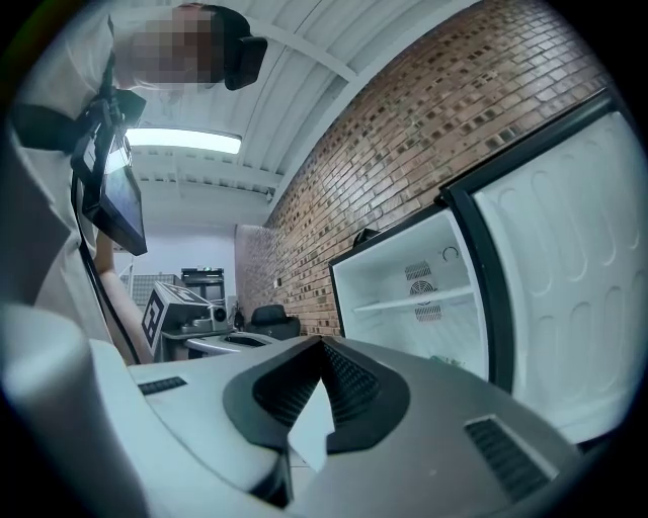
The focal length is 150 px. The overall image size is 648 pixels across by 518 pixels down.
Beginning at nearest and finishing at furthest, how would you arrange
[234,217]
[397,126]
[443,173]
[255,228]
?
[443,173]
[397,126]
[234,217]
[255,228]

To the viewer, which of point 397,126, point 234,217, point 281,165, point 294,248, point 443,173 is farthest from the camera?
point 234,217

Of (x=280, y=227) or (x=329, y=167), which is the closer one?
(x=329, y=167)

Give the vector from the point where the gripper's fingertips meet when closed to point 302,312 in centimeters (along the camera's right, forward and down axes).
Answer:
(-19.8, 128.8, 46.0)

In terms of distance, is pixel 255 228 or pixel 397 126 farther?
pixel 255 228

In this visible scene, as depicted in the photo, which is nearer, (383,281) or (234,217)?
(383,281)

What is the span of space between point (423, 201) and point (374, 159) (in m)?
0.400

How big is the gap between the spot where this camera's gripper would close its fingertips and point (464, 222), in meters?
0.251

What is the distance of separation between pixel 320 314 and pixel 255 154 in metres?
1.953

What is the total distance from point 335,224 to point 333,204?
0.145 m

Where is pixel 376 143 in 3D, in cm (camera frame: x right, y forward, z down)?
(30.1, 73.2, -66.5)

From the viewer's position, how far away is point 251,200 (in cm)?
209.4

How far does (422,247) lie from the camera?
1.302 ft

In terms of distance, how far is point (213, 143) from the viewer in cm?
97.6

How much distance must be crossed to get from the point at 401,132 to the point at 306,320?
5.029 feet

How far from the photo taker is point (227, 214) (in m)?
1.975

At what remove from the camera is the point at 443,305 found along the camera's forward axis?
382 millimetres

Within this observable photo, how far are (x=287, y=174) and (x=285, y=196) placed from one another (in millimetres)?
288

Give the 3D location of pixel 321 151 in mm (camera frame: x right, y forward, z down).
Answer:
(-20, 1156, -922)

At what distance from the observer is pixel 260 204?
7.069 feet

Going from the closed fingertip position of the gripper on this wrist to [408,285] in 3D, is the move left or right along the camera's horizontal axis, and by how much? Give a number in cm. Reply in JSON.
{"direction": "right", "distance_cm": 30.0}

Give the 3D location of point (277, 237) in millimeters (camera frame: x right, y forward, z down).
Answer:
(-586, 1889, -267)

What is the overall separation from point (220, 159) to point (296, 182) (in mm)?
1087

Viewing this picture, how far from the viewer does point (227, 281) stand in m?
5.029

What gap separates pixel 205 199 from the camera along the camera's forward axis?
1.732m

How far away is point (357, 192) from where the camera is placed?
0.858 metres

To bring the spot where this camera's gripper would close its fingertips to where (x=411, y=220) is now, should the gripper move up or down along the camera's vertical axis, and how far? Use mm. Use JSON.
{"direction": "up", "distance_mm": 134}
